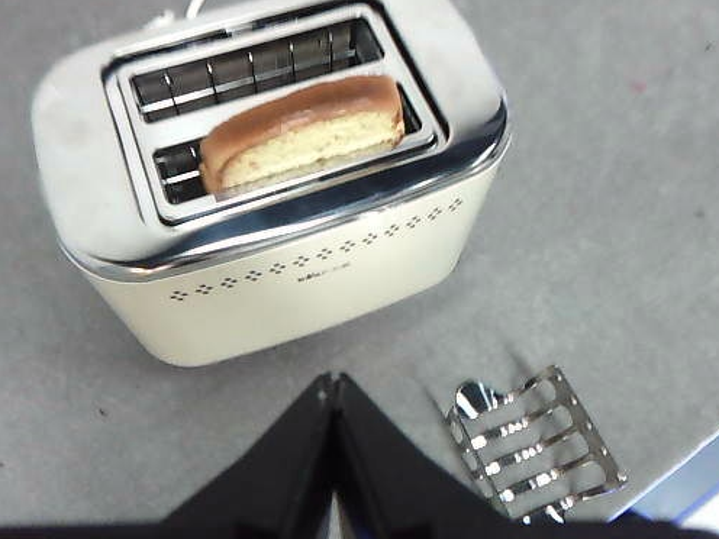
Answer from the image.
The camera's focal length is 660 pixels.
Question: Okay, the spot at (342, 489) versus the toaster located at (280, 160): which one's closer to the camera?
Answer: the spot at (342, 489)

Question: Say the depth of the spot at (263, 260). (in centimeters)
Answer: Maybe 33.0 cm.

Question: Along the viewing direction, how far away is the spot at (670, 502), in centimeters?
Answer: About 45.9 cm from the camera.

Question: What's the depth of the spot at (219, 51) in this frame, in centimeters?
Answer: Roughly 36.7 cm from the viewpoint.

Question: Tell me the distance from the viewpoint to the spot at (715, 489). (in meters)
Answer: Maybe 0.462 m.

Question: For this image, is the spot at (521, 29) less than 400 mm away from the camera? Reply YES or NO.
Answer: NO.

